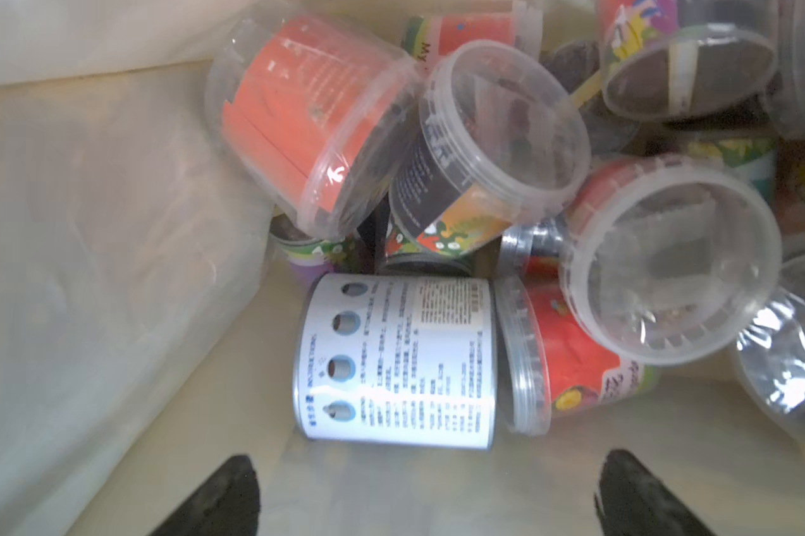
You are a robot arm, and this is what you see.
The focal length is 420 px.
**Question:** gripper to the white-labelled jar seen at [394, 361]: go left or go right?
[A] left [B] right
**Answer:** [A]

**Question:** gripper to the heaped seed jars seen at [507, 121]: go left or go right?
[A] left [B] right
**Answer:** [B]

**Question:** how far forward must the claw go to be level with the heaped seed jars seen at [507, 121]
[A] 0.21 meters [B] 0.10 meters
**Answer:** [B]

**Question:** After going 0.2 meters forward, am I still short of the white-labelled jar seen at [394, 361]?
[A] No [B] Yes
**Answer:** [A]

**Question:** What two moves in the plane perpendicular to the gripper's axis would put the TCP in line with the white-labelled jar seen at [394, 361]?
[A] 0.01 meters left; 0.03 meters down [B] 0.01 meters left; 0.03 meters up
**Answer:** [A]

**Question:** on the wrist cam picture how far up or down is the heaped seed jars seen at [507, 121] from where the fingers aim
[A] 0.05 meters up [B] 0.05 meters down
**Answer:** [A]

